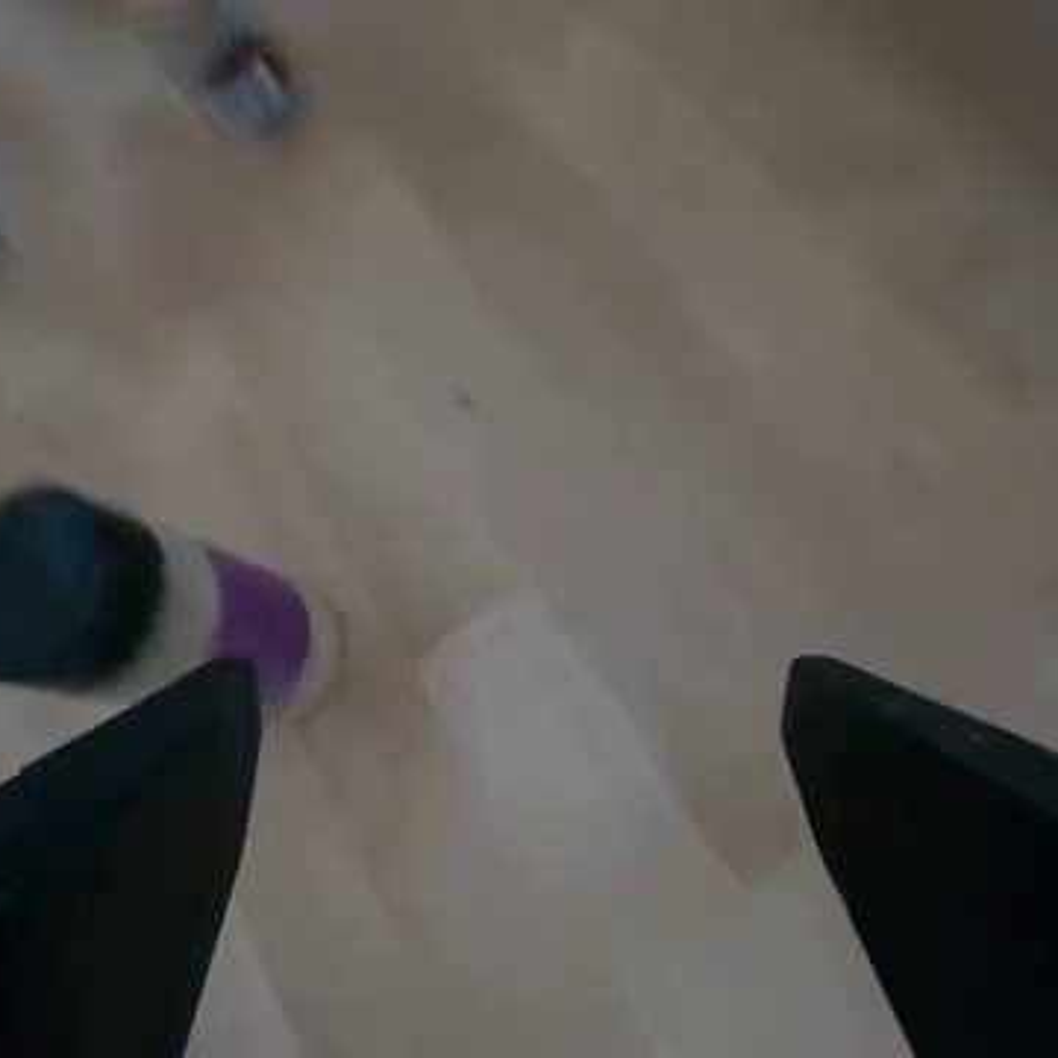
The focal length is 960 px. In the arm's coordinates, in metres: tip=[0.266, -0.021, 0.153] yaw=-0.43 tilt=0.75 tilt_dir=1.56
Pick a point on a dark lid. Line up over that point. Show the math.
Dark lid: pixel (60, 559)
Where the gripper would land: (685, 774)
Error right in the picture ≈ -0.111 m
Error up in the picture ≈ 0.038 m
Picture right, in the arm's axes = (cos(yaw), sin(yaw)) = (cos(-0.43), sin(-0.43)) = (0.909, -0.417)
Picture up, in the arm's axes = (-sin(yaw), cos(yaw)) = (0.417, 0.909)
Move = error right × picture right + error up × picture up = -0.111 × (0.909, -0.417) + 0.038 × (0.417, 0.909) = (-0.085, 0.081) m
New position = tip + move = (0.266, -0.021) + (-0.085, 0.081) = (0.181, 0.060) m
Length of the move = √((-0.085)² + 0.081²) = 0.117 m
Already lined up (within 0.02 m)? 0.117 ≥ 0.02, so no
